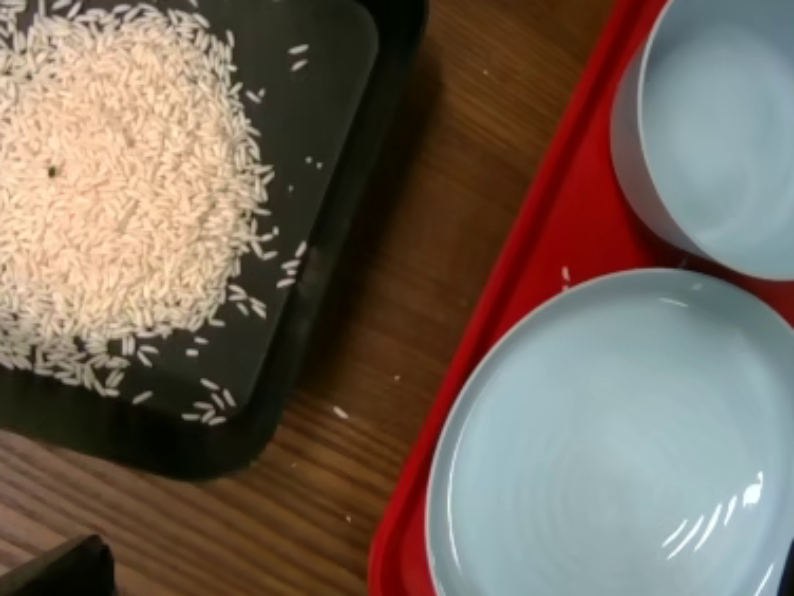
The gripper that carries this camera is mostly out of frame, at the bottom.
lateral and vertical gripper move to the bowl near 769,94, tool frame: right 13.5 centimetres and up 3.4 centimetres
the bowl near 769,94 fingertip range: 27.4 centimetres
